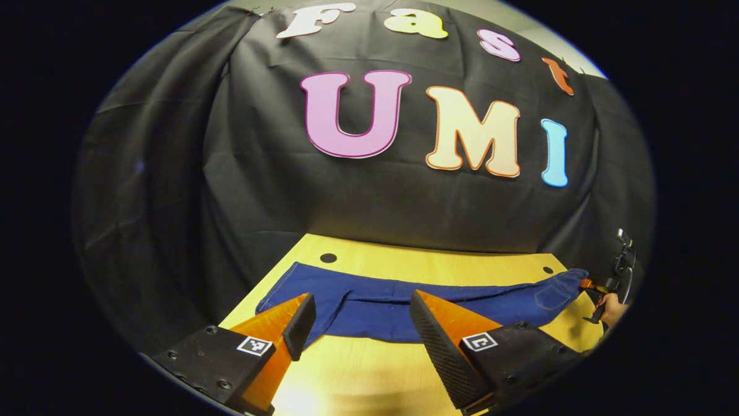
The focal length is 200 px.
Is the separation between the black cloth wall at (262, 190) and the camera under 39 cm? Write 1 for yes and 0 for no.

0

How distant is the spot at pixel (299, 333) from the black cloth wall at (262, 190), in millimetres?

645 mm or so.

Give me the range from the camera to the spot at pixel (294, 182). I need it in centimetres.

60.4 cm or so.

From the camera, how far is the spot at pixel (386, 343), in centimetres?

27.9 cm from the camera.

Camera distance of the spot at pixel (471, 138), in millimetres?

It's about 480 mm away.

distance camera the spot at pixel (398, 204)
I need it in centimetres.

I'd say 59.0 cm.

